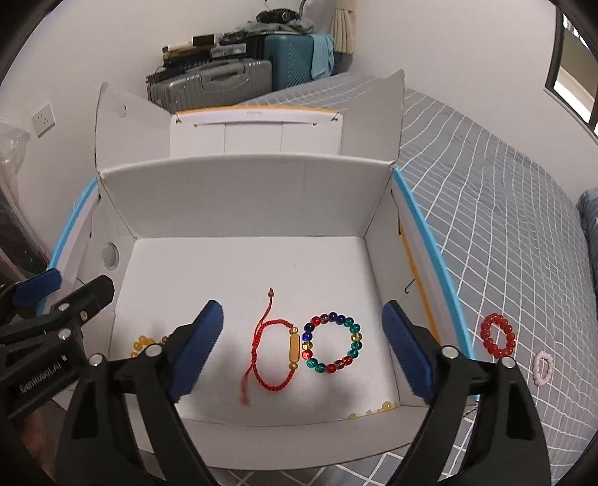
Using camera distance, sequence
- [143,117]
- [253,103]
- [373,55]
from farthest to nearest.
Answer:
[373,55], [253,103], [143,117]

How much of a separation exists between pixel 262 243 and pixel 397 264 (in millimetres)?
163

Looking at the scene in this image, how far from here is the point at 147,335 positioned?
19.9cm

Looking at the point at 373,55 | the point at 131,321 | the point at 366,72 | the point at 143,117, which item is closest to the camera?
the point at 131,321

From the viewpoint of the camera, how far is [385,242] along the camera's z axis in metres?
0.243

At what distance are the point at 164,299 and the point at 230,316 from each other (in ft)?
0.280

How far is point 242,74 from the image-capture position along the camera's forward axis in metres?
0.638

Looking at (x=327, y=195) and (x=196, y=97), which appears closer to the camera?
(x=327, y=195)

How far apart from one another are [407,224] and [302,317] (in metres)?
0.141

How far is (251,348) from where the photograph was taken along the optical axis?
21.0 centimetres

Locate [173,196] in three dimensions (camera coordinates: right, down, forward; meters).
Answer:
(-0.146, -0.053, 0.224)

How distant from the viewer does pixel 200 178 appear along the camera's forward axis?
211 mm

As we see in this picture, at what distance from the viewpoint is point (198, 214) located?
25.0 centimetres

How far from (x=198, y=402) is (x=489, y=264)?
477 millimetres

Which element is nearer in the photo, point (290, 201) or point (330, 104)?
point (290, 201)

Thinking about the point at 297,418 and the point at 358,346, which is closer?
the point at 297,418

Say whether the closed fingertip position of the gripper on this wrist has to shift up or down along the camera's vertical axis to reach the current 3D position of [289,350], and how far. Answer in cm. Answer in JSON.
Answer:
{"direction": "down", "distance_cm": 6.9}

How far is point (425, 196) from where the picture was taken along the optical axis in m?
0.412

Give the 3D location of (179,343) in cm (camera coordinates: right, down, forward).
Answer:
(-4.6, 3.6, 7.0)

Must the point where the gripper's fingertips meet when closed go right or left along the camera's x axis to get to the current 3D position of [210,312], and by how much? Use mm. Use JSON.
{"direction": "left", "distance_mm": 42}

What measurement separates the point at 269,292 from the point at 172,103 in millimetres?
665

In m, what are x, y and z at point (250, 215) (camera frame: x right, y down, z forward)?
(-0.063, -0.032, 0.261)

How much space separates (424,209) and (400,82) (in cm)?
25.0

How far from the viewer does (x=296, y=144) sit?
1.352 ft

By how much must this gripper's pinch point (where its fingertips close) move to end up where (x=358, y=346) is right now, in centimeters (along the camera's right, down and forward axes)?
(5.4, 6.9, 8.7)

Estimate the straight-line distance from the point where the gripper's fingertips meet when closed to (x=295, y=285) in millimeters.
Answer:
129

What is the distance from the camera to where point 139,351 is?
18.4cm
